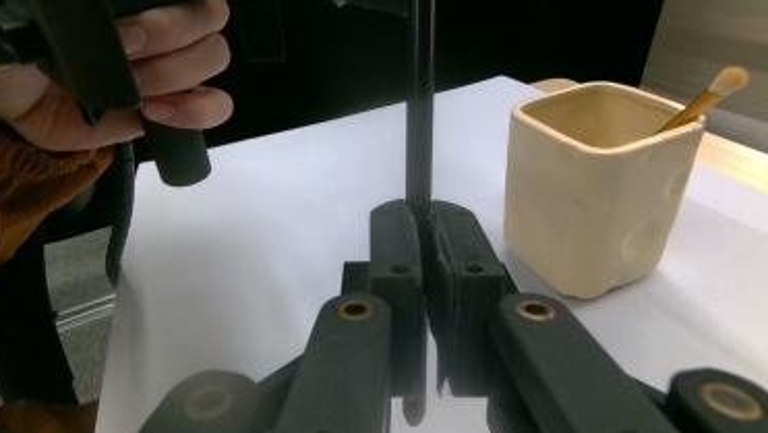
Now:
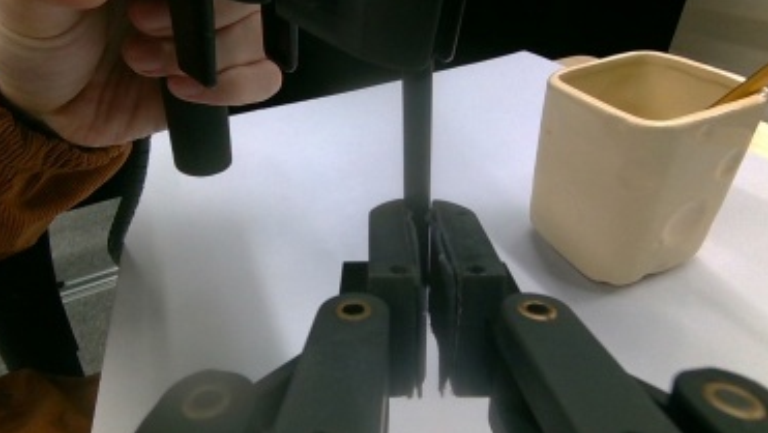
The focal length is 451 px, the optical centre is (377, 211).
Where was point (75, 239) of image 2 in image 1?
[69, 268]
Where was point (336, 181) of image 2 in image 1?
[322, 207]
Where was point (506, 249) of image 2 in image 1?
hidden
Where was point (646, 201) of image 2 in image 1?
[603, 221]
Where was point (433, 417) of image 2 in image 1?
[413, 429]
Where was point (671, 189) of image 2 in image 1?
[624, 209]
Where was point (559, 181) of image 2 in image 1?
[526, 203]
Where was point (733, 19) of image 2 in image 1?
[705, 37]
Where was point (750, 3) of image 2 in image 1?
[719, 22]
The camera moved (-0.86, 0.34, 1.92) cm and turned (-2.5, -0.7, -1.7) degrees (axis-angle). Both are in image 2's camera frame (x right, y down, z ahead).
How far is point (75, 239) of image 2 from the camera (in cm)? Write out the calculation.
Match in image 1: (69, 268)
Lens distortion: small
With the camera's turn undone = (69, 268) rotated by (2.5, 0.7, 1.7) degrees = (77, 239)
Parallax in x = 77 - 75 = 2 px, too small to triangulate
Depth ≈ 165.5 cm
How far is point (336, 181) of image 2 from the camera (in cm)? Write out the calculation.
Match in image 1: (322, 207)
Lens distortion: small
With the camera's turn undone = (322, 207) rotated by (2.5, 0.7, 1.7) degrees = (328, 186)
Parallax in x = 328 - 336 = -8 px, too small to triangulate
Depth ≈ 39.0 cm
